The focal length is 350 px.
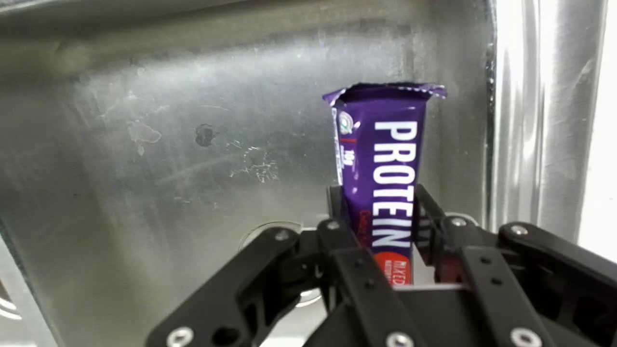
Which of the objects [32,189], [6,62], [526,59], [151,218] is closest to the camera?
[526,59]

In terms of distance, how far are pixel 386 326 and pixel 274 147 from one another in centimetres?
29.5

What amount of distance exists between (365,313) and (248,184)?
31.0 centimetres

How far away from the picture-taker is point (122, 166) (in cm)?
37.9

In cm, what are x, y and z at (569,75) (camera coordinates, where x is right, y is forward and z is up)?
(13.6, 18.6, 5.0)

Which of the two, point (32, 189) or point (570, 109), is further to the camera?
point (32, 189)

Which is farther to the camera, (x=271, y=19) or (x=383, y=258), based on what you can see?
(x=271, y=19)

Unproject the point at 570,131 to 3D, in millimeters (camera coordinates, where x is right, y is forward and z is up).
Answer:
(144, 196, 21)

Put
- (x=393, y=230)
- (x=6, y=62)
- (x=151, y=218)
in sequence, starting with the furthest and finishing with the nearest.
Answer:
1. (x=151, y=218)
2. (x=6, y=62)
3. (x=393, y=230)

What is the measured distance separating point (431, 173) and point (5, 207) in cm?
35.8

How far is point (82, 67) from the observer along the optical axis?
33.6 cm

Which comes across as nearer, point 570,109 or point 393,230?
point 393,230

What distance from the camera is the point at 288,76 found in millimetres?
329

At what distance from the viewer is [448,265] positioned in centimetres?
11.4

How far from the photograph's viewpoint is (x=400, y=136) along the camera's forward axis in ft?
0.447

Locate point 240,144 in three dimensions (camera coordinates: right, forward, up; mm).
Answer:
(-73, 361, 25)

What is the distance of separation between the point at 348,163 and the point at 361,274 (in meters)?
0.061

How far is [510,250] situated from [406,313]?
0.203 feet

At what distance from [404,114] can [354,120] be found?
0.75 inches

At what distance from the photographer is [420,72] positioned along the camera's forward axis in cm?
31.2

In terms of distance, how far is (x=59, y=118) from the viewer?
0.331 meters

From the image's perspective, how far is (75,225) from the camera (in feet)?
1.128

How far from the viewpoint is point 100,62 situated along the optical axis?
0.338 m
